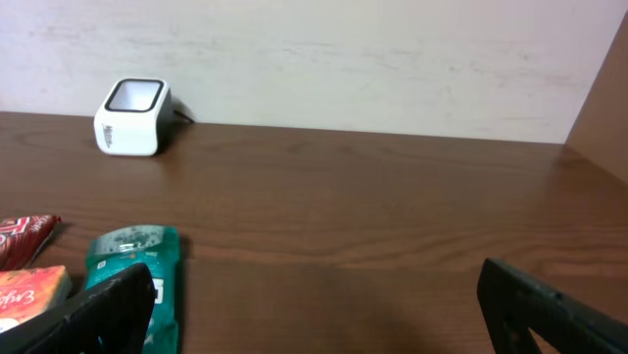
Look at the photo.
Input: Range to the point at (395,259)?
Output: 0.327m
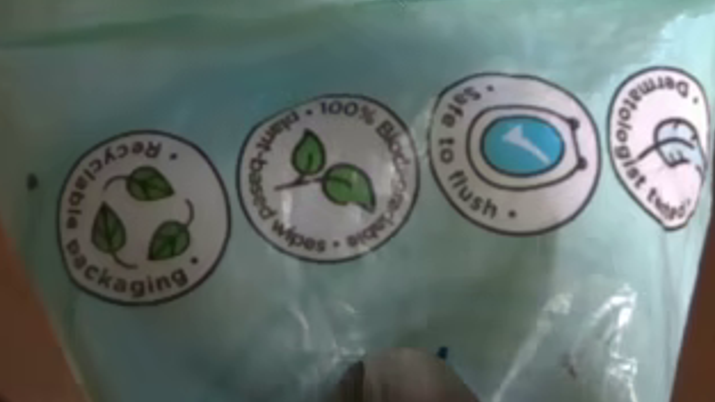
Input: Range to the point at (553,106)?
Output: 0.081m
